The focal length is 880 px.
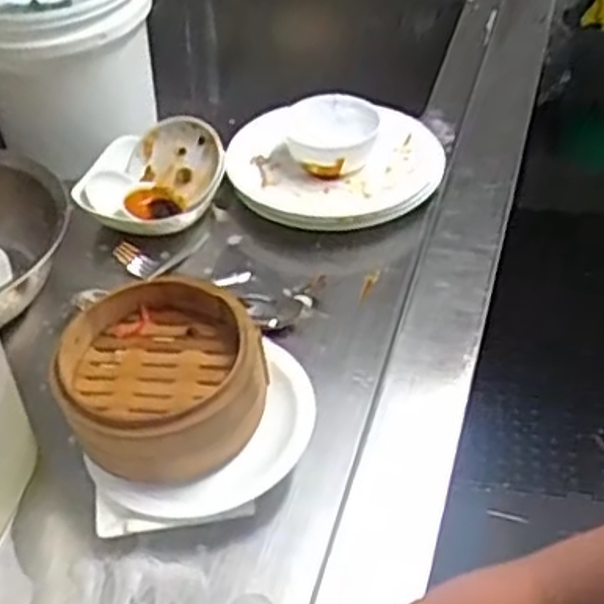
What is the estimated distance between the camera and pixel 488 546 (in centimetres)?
161.9

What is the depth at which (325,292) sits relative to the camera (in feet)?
2.796

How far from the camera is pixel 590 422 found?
6.201 ft

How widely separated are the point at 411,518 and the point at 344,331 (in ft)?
0.615

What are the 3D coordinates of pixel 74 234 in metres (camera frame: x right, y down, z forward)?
(-0.243, -0.072, 0.926)

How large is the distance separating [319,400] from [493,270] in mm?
221

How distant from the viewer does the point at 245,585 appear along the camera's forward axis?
0.632 m

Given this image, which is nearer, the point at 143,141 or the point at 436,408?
the point at 436,408

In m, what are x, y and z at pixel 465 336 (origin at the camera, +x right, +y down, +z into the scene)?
(0.145, 0.032, 0.805)

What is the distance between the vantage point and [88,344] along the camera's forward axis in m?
0.714

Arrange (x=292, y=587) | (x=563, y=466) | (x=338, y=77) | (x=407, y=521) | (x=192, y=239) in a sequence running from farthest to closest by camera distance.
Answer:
(x=338, y=77) > (x=563, y=466) > (x=192, y=239) > (x=407, y=521) > (x=292, y=587)

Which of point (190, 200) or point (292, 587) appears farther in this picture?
point (190, 200)

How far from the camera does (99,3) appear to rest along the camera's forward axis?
3.143ft

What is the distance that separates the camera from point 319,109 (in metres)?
1.009

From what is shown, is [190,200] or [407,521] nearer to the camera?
[407,521]

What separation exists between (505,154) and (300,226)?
0.297m

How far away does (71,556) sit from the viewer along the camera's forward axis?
69.2 cm

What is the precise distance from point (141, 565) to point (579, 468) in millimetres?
1328

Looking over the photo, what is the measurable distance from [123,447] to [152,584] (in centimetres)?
10.4

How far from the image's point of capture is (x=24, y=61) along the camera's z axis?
952 millimetres

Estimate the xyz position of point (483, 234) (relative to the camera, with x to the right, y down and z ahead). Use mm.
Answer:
(179, -66, 902)

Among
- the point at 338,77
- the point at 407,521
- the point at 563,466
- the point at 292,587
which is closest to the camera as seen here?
the point at 292,587

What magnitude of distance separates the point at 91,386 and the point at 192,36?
84.3 cm
